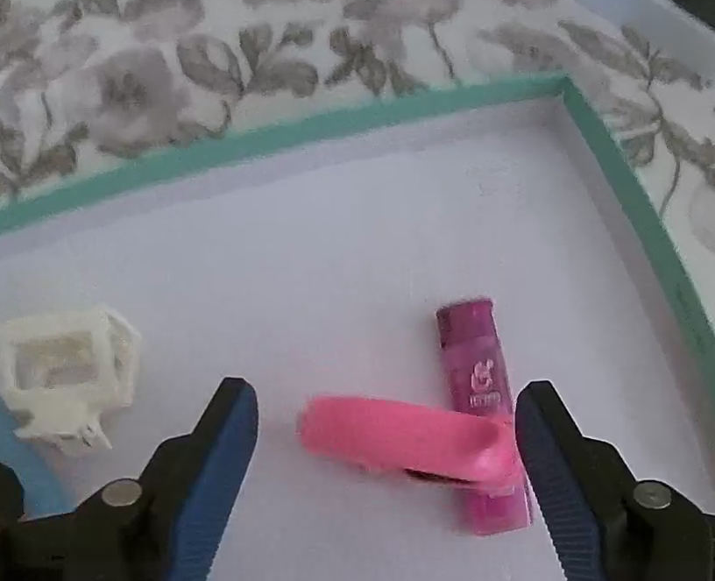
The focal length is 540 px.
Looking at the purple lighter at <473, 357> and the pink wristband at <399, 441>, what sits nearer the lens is the pink wristband.
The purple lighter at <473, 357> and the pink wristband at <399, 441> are 5.1 centimetres apart.
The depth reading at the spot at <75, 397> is 16.4 centimetres.
